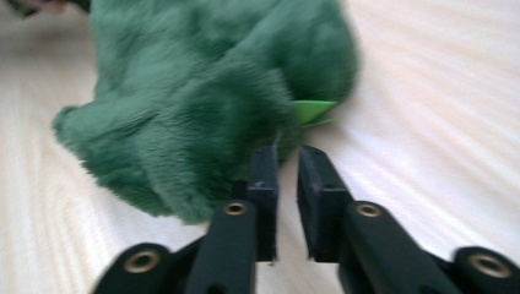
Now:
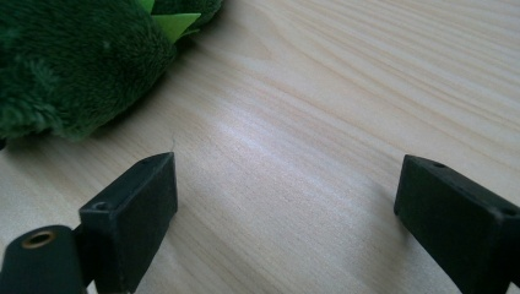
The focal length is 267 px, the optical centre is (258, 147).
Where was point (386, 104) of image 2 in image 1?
[504, 199]
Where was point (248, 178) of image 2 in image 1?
hidden
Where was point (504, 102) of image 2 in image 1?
out of view
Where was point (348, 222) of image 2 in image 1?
out of view
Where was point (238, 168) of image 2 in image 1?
hidden
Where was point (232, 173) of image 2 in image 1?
hidden
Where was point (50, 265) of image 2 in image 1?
on the gripper
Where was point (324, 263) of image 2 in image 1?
out of view
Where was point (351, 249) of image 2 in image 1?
out of view
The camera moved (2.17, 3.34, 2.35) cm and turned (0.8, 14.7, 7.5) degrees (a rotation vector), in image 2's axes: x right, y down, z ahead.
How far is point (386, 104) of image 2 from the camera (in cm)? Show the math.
Same point in image 1: (504, 199)
Lens distortion: small
With the camera's turn undone = (504, 199) rotated by (-0.8, -14.7, -7.5) degrees = (404, 171)
Disparity in y = 171 − 104 = 67 px
Pixels from centre = 171 − 147 = 24 px
Depth = (focal length × move down − pixels from centre × move ahead) ÷ disparity = (267 × 3.34 − 24 × 2.35) ÷ 67 = (891.78 − 56.4) ÷ 67 = 835.38 ÷ 67 = 12.5 cm
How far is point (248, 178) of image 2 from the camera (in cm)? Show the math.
Same point in image 1: hidden, so can't triangulate
Depth by eye ≈ 10.7 cm
